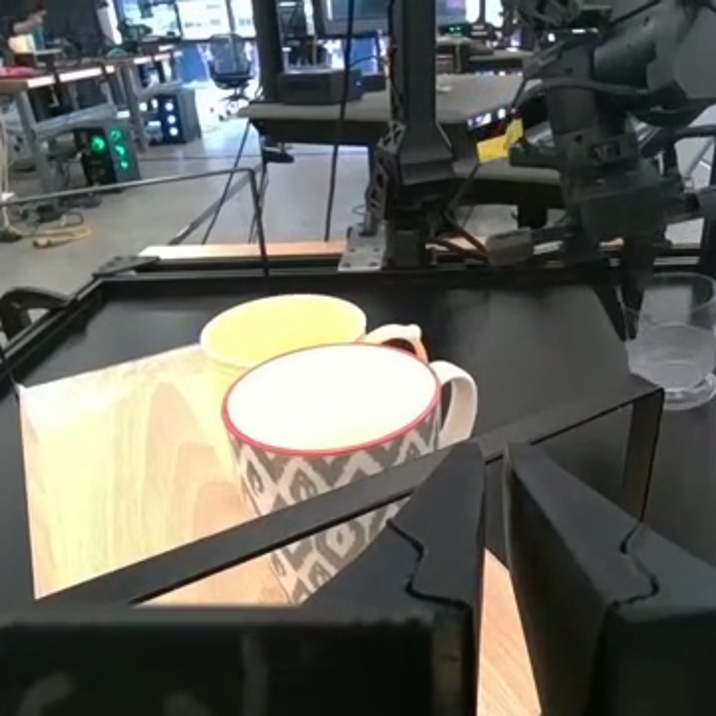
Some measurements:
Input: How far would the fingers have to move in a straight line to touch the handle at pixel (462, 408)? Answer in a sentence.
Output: Measured at the fingertips, my distance to the handle at pixel (462, 408) is 18.3 cm.
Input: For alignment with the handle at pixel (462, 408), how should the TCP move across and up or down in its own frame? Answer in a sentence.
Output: To line the gripper up with the handle at pixel (462, 408) in its own frame, it should move 0.2 cm to the right and 6.3 cm down.
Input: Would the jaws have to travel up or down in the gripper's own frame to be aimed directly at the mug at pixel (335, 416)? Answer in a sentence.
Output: In the gripper frame, the vertical direction toward the mug at pixel (335, 416) is down.
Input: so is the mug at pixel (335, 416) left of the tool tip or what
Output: Yes.
